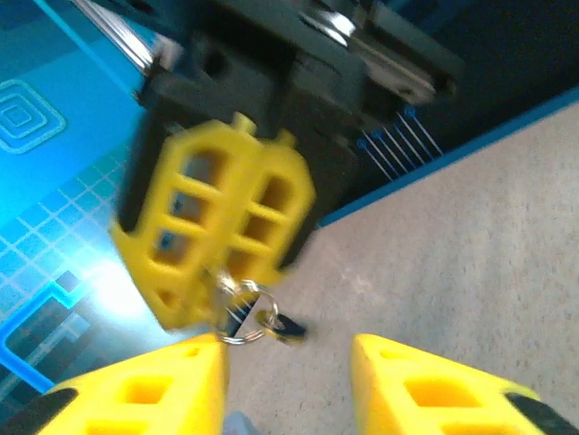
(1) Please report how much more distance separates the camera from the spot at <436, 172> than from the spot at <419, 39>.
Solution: Behind the spot at <419, 39>, at a greater camera distance, sits the spot at <436, 172>, by 49.4 centimetres.
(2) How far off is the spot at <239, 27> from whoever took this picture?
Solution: The scene depth at the spot at <239, 27> is 7.9 centimetres.
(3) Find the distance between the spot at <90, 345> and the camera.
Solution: The picture puts the spot at <90, 345> at a depth of 57.1 centimetres.
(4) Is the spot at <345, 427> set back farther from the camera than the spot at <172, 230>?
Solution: yes
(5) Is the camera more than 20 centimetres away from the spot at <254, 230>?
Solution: no
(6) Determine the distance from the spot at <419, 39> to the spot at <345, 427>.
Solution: Between the spot at <419, 39> and the spot at <345, 427>, the distance is 33.3 centimetres.
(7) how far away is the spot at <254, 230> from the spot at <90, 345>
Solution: The segment joining the spot at <90, 345> and the spot at <254, 230> has a length of 59.0 centimetres.
